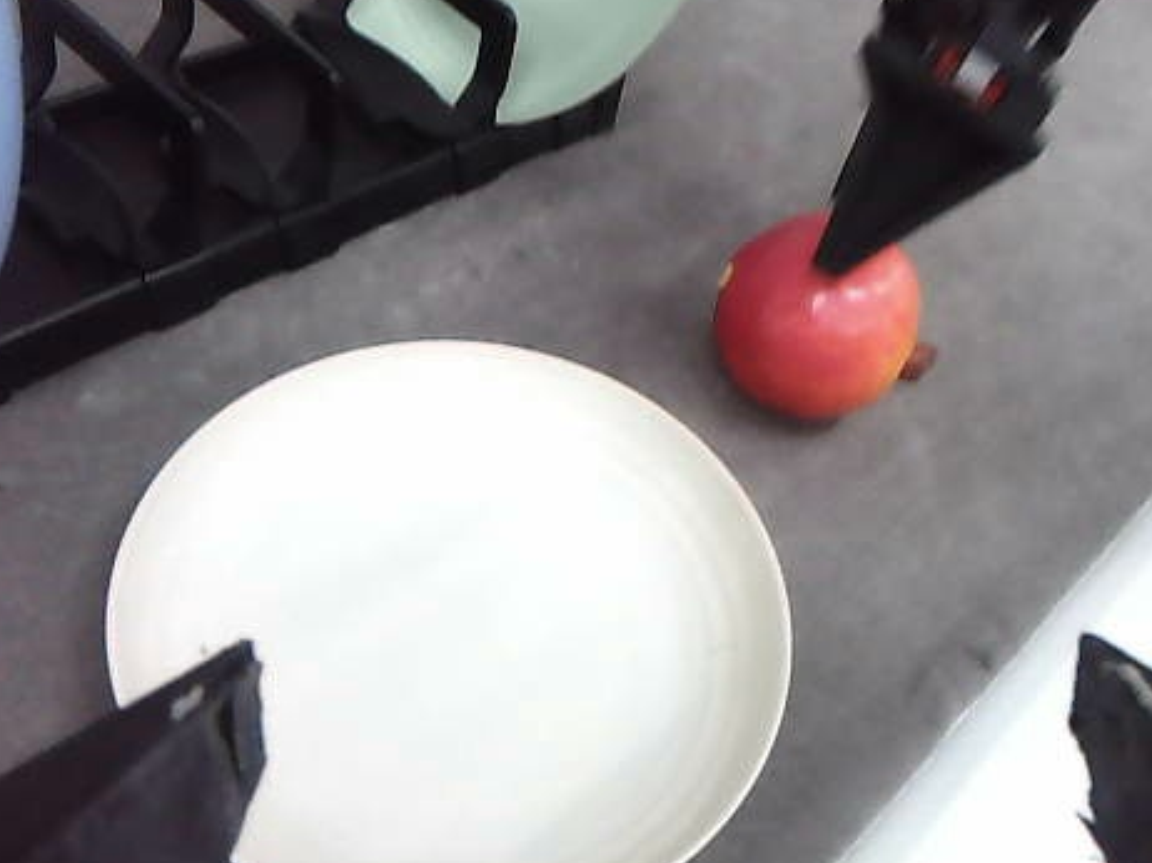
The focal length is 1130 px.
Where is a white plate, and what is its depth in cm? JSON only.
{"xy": [502, 587], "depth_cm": 37.6}
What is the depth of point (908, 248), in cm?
56.9
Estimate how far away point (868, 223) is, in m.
0.412
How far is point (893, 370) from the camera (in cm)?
44.1
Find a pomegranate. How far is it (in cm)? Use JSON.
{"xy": [814, 340], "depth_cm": 42.4}
